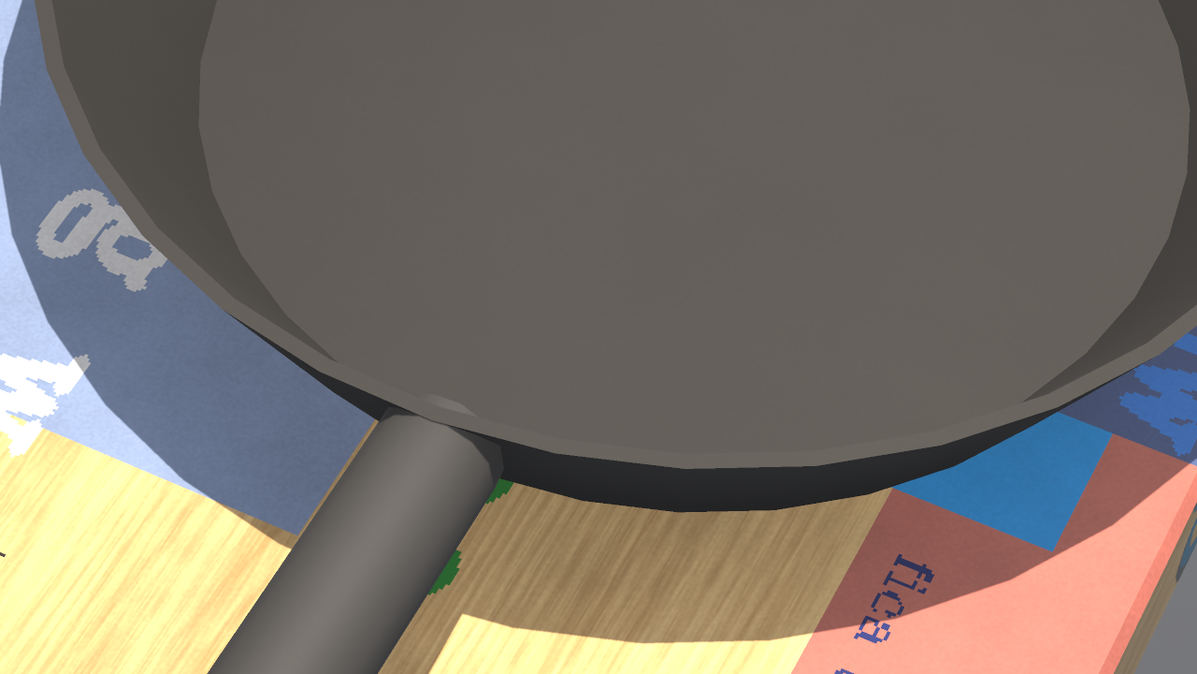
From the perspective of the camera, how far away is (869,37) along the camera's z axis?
28.38 inches

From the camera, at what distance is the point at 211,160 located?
0.698 m

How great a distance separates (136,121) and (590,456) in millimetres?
121

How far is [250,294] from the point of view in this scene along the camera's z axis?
0.656m

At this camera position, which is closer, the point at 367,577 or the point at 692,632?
the point at 367,577

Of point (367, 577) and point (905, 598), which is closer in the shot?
point (367, 577)

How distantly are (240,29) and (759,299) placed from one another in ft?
0.380

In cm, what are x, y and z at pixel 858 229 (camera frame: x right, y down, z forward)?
(4.7, -2.0, 69.1)

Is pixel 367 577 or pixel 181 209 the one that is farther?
pixel 181 209

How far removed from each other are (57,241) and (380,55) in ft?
0.236

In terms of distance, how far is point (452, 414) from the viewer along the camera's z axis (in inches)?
24.06

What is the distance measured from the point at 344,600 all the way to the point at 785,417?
0.372 ft

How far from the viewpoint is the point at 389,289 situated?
68.0 cm

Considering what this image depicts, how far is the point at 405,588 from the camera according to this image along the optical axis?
59.0 centimetres

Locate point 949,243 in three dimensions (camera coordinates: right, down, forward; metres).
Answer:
(0.064, -0.017, 0.690)

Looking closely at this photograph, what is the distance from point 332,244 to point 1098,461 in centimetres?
14.3

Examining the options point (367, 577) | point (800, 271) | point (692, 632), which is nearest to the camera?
point (367, 577)

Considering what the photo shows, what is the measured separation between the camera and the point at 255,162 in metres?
0.698

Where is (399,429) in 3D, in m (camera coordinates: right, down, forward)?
(-0.032, 0.015, 0.610)

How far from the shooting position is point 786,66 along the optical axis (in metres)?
0.716

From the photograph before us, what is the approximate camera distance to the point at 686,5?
0.725 metres

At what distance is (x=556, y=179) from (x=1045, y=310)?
93 mm

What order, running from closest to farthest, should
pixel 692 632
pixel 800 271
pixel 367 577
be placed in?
pixel 367 577
pixel 692 632
pixel 800 271
